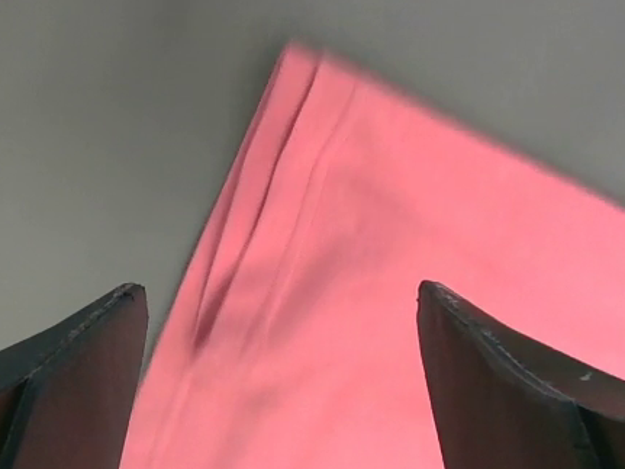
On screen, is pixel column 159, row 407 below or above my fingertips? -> below
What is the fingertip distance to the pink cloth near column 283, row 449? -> 117 mm
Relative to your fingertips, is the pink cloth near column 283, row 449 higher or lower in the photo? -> lower
